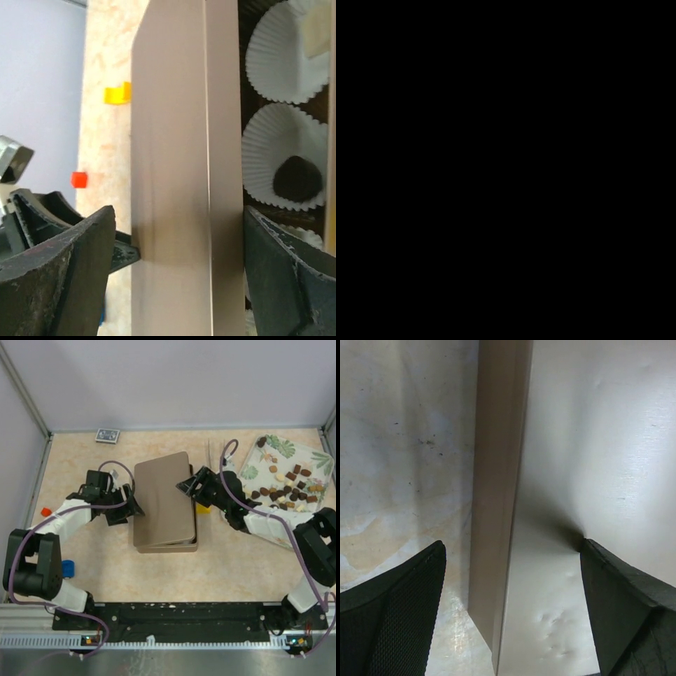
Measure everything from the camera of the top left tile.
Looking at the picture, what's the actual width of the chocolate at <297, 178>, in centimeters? Roughly 3.2cm.
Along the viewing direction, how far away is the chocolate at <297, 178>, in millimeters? Roughly 212mm.
